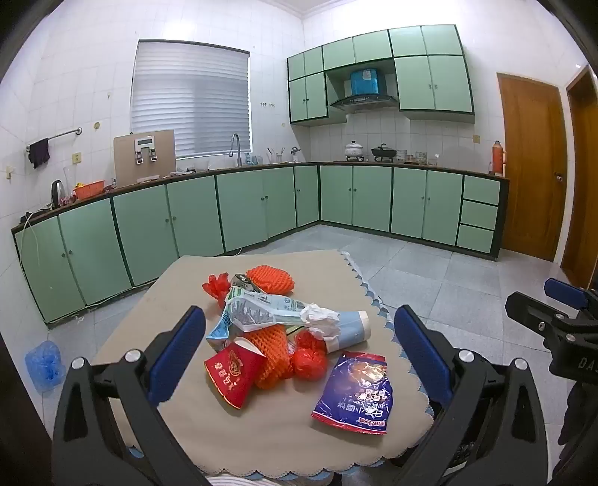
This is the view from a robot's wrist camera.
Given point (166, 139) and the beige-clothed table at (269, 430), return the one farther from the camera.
point (166, 139)

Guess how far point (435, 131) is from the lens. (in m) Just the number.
2.039

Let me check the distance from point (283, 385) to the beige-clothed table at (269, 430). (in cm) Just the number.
7.3

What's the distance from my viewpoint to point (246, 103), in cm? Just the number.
228.2

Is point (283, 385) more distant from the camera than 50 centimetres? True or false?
False

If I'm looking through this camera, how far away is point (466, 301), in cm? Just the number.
114.9

